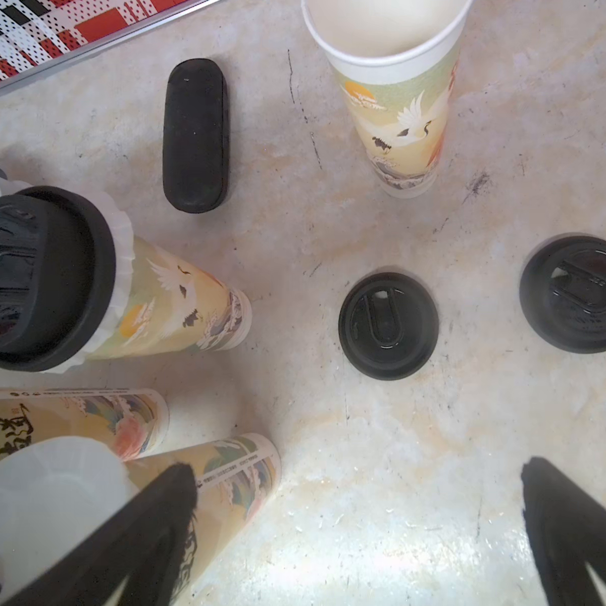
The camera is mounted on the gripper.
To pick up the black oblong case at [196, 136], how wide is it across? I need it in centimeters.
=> Somewhere near 6.6 cm.
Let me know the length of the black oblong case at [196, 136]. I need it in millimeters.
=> 163 mm end to end.
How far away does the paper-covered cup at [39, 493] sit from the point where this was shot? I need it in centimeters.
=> It's 14.9 cm away.
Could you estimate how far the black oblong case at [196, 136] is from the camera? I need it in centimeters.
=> The black oblong case at [196, 136] sits about 34.9 cm away.
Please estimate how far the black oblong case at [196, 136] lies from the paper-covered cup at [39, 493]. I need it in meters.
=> Best guess: 0.310 m.
